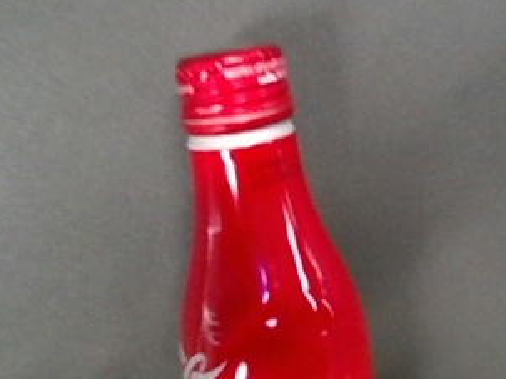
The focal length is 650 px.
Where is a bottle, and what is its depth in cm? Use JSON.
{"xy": [273, 341], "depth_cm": 15.0}
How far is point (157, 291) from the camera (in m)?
0.187
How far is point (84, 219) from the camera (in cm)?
18.0
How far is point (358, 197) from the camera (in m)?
0.188
